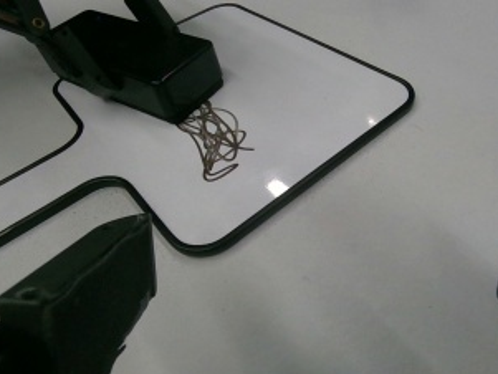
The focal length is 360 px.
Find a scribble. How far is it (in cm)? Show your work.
Position in the image: (215, 133)
Edges: (197, 148), (237, 128)
Apparent span = √((237 − 197)² + (148 − 128)²) = 45 px
Real span ≈ 2.5 cm
Depth = focal length × real span / apparent span = 360 × 2.5 / 45 = 20.0 cm
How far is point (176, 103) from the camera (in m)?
0.207
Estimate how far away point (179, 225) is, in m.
0.167
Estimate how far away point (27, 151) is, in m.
0.218
